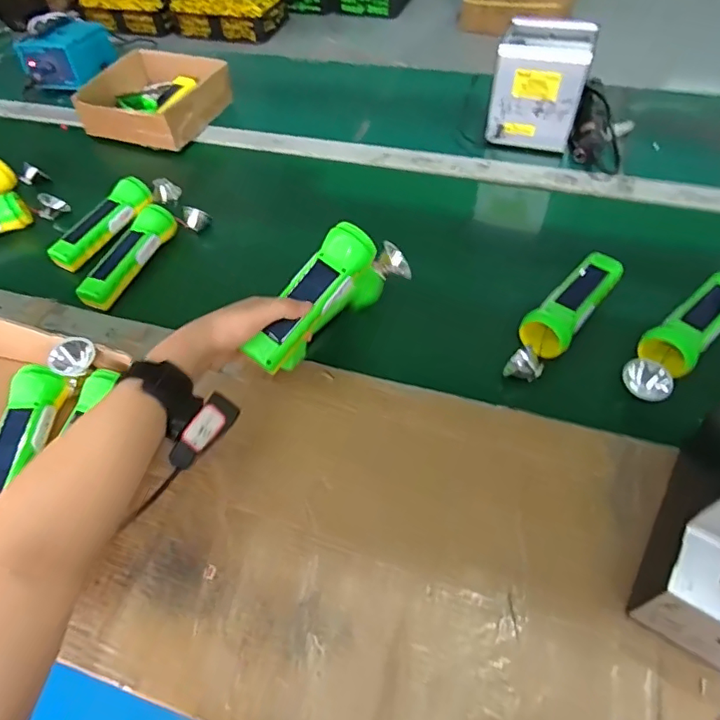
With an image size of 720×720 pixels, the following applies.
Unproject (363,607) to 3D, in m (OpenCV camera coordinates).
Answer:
(0.003, 0.208, 0.439)

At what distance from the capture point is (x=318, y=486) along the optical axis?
0.512 m

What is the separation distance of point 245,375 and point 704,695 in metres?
0.476

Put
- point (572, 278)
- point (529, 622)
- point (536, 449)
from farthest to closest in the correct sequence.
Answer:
point (572, 278) > point (536, 449) > point (529, 622)

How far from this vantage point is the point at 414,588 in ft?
1.469

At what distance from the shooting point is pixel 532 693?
39.6 cm

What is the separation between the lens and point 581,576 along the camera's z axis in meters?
0.438

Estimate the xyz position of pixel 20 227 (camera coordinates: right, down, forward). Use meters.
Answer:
(-0.509, -0.198, 0.759)

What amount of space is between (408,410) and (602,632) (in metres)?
0.255

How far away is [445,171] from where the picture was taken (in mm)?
799

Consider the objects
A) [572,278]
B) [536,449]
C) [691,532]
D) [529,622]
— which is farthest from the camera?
[572,278]

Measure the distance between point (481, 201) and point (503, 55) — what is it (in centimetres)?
24.9

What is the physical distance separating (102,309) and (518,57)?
2.161 ft

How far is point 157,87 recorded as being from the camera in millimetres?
956

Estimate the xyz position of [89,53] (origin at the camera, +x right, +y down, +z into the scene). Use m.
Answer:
(-0.524, -0.593, 0.978)

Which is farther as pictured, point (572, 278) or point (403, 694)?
point (572, 278)

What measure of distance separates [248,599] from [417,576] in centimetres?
14.6

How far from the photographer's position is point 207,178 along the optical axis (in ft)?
3.030

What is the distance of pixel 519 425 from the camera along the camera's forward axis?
523 mm

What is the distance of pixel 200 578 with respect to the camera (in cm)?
45.7

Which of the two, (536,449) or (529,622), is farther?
(536,449)

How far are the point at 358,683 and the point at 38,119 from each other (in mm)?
1158

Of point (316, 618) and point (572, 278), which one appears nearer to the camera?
point (316, 618)
